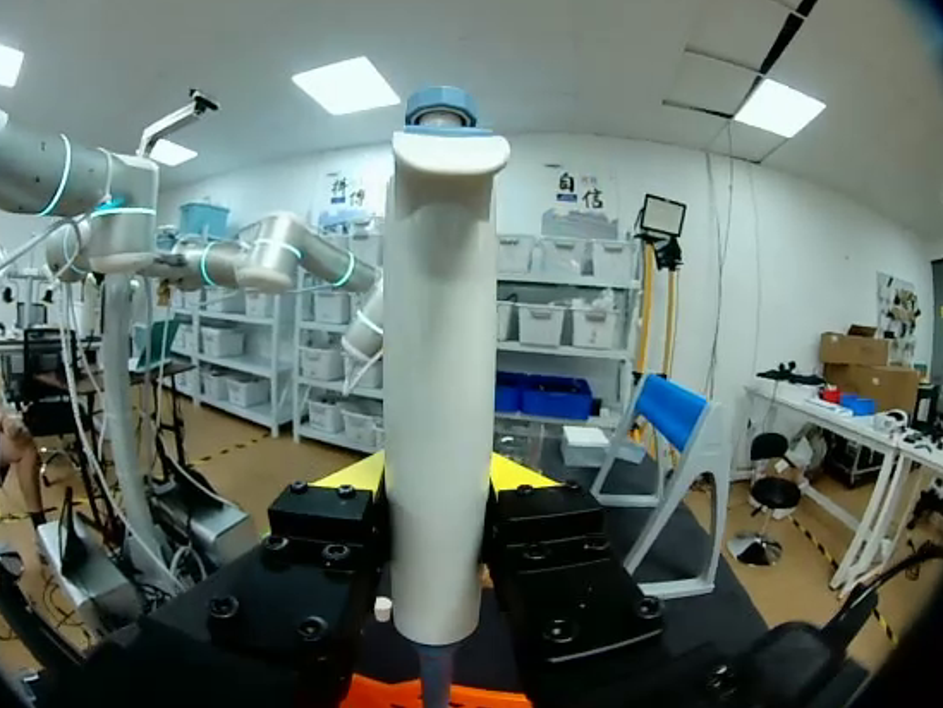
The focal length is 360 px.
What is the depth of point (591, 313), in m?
1.938
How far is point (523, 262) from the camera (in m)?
2.131
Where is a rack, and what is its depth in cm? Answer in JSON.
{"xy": [272, 415], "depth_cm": 267.0}
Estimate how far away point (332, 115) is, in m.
2.568
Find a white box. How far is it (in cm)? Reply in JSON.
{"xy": [540, 320], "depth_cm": 201.9}
